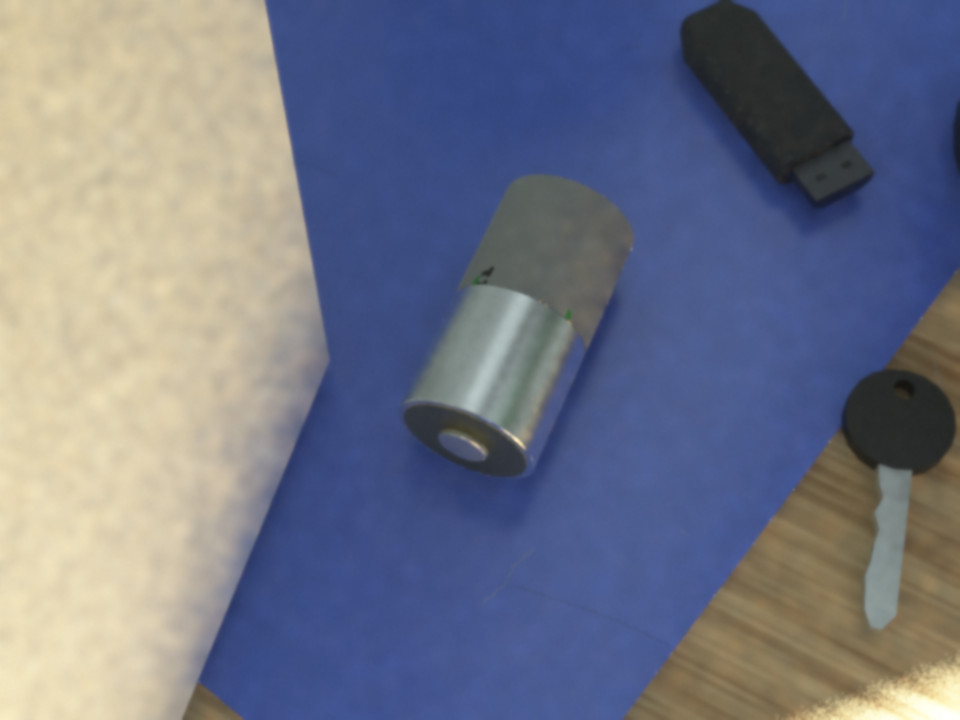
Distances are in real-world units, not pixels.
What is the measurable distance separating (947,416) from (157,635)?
147mm

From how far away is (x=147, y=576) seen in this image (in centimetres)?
20.9

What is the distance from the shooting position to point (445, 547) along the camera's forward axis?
26.6 centimetres

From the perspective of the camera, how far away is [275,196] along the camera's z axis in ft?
0.709

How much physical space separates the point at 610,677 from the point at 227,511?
0.234 ft

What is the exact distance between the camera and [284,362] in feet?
0.812

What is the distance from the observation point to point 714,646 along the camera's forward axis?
0.851 ft

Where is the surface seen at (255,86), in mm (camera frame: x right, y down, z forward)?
(-29, -35, 194)

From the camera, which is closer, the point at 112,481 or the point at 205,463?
the point at 112,481

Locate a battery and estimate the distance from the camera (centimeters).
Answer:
[518,327], 25.6 centimeters

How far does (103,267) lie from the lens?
0.162 meters

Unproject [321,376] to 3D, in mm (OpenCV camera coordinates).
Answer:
(-29, 3, 276)

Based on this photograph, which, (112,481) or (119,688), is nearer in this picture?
(112,481)

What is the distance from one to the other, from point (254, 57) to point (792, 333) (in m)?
0.134

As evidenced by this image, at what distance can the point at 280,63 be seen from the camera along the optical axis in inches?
12.32

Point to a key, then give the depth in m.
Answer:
(894, 459), 0.270 m

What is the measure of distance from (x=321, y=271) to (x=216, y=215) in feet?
0.319

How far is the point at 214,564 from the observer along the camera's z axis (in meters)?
0.241

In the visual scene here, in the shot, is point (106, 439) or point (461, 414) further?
point (461, 414)
